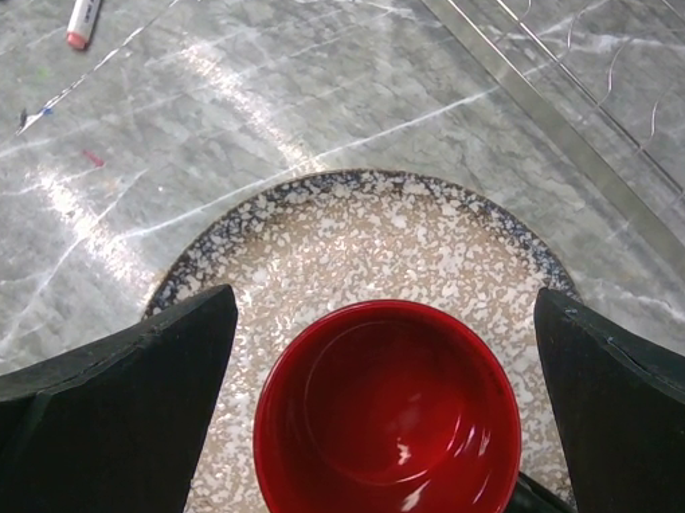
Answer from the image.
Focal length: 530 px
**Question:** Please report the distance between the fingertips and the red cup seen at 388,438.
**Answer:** 0.175 meters

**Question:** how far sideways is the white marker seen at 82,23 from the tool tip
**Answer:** Left: 0.206 meters

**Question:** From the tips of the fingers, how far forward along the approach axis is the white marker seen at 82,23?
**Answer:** 0.243 meters

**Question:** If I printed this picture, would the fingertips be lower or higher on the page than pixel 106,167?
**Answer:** Lower

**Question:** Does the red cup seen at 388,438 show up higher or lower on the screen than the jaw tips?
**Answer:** Lower

